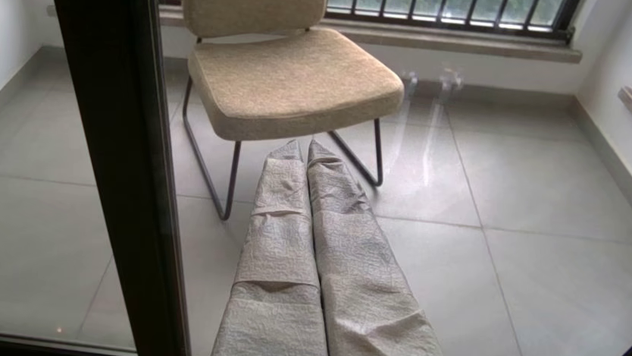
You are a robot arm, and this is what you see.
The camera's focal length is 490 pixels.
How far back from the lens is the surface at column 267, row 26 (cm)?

172.7 cm.

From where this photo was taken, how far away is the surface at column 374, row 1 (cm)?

217.8 cm.

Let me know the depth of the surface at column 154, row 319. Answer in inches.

33.8 in.

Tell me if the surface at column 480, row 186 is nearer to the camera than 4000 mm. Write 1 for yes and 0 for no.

1

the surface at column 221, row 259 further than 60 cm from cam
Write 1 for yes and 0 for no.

1

